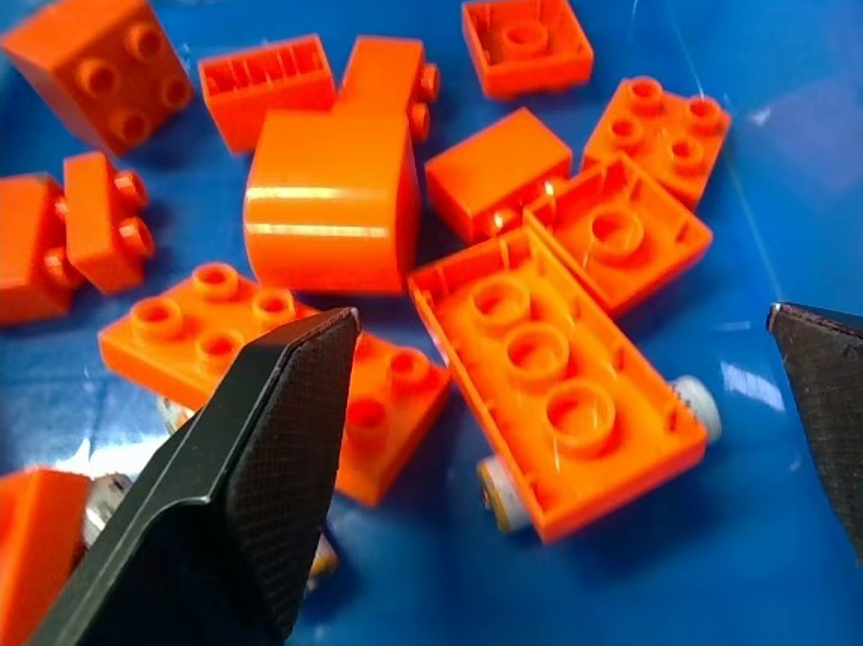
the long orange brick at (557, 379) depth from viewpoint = 11.1 cm
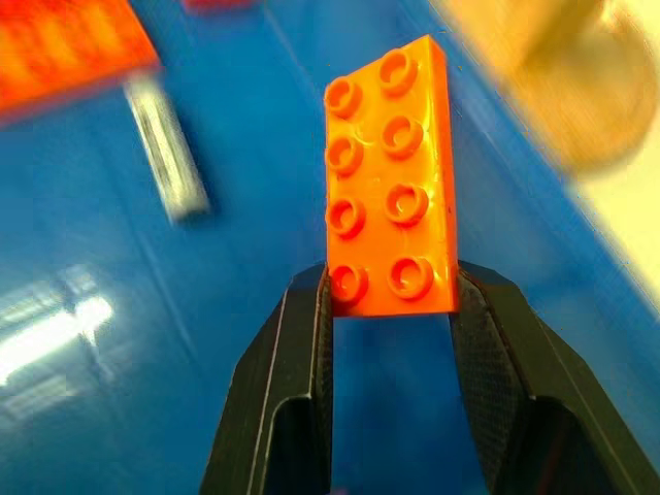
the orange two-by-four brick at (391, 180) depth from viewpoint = 9.3 cm
